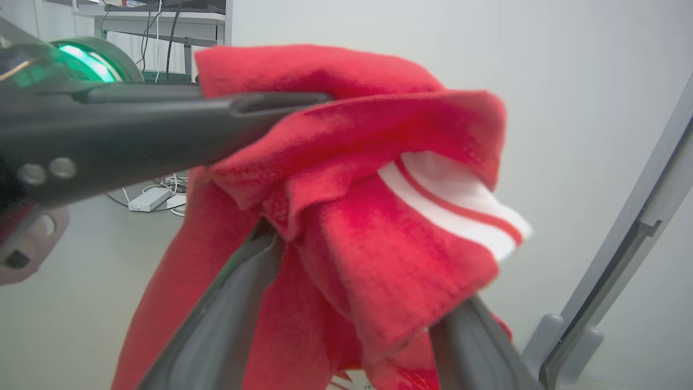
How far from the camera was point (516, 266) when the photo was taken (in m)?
0.57

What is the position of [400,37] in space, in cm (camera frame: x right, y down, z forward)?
(11.6, -32.2, 54.7)

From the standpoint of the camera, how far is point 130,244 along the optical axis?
0.91 m

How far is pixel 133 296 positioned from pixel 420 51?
0.95 meters

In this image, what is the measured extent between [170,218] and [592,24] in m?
1.37

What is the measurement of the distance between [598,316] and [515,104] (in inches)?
18.92

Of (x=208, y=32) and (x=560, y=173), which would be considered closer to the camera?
(x=560, y=173)

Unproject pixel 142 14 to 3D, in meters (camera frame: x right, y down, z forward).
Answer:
(-0.697, -0.613, 0.875)

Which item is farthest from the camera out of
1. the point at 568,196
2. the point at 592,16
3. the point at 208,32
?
the point at 208,32

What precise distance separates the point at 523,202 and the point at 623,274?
9.31 inches

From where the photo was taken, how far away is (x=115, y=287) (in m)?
0.73

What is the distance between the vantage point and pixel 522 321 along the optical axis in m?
0.60

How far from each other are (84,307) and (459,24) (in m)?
1.10

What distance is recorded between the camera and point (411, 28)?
53.4 centimetres

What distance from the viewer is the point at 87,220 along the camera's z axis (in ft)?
3.23

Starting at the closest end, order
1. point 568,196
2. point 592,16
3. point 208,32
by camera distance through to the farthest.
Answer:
point 592,16 → point 568,196 → point 208,32

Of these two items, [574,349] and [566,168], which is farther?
[574,349]

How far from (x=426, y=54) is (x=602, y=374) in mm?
811

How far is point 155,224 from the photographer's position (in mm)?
1033

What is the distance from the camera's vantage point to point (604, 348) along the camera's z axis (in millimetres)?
542

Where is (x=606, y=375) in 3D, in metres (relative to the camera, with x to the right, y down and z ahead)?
(0.592, 0.415, 0.553)

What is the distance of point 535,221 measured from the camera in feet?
1.75
